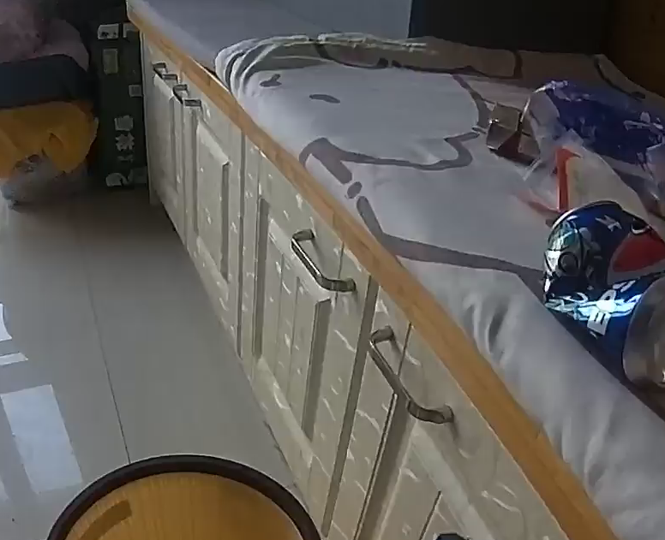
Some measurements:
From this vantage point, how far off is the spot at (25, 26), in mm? About 1297 mm.
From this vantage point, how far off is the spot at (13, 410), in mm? About 922 mm.
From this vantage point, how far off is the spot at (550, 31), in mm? About 844 mm.
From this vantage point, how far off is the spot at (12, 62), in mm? About 1289 mm.
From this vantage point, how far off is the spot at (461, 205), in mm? About 430 mm.
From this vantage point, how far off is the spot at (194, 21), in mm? About 943 mm.
